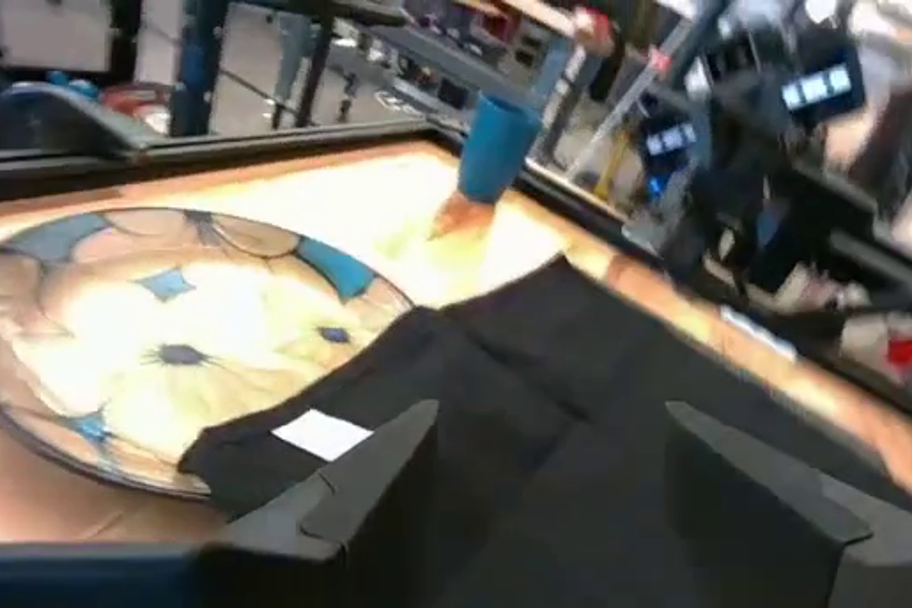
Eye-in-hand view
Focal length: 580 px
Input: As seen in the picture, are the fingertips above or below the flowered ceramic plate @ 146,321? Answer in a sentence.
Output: In the picture, the fingertips are below the flowered ceramic plate @ 146,321.
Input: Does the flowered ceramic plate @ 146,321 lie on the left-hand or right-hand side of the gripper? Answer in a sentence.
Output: From the hand's current position, the flowered ceramic plate @ 146,321 is to the left.
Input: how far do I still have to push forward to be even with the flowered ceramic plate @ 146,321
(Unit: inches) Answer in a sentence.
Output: The forward distance from the fingertips along the gripper's axis to the flowered ceramic plate @ 146,321 is 5.8 in.
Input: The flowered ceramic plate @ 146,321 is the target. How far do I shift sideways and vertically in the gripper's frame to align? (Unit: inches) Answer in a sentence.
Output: To line the gripper up with the flowered ceramic plate @ 146,321 in its own frame, it should move 6.8 in left and 1.3 in down.
